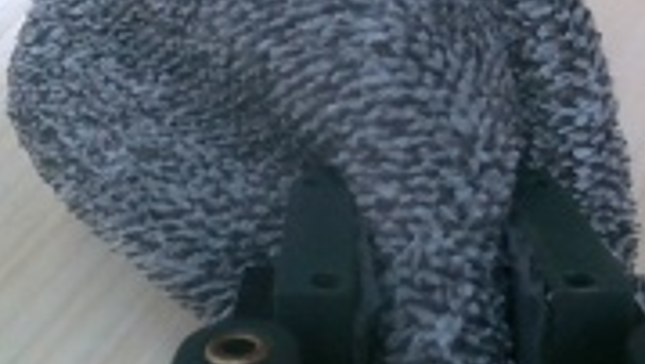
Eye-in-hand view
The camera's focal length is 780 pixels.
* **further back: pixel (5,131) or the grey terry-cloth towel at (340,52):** Pixel (5,131)
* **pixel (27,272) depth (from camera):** 16.7 centimetres
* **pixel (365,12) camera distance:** 9.1 centimetres
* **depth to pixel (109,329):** 15.9 centimetres
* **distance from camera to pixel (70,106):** 11.0 centimetres
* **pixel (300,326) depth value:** 7.5 centimetres
